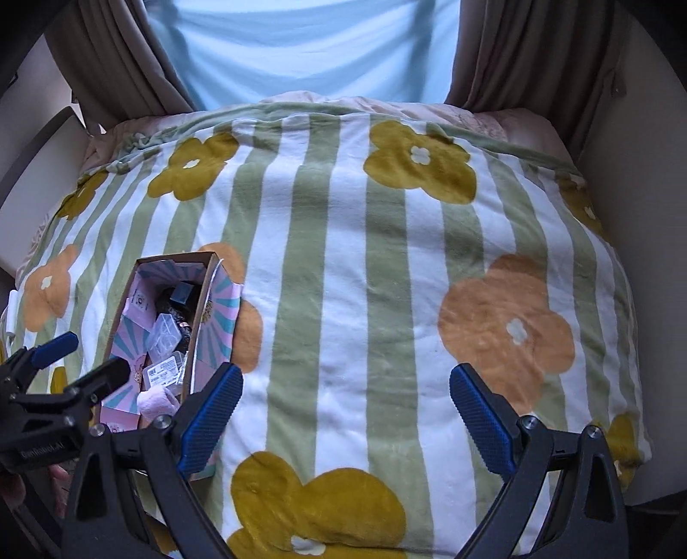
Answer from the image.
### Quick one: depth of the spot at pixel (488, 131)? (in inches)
22.4 in

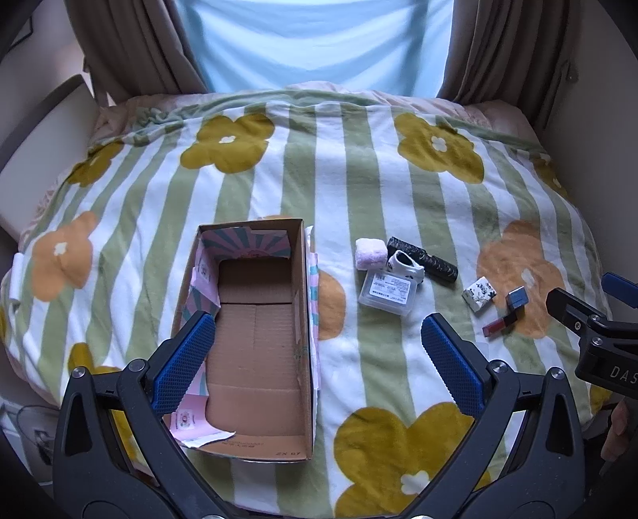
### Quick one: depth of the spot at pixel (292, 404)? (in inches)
11.4 in

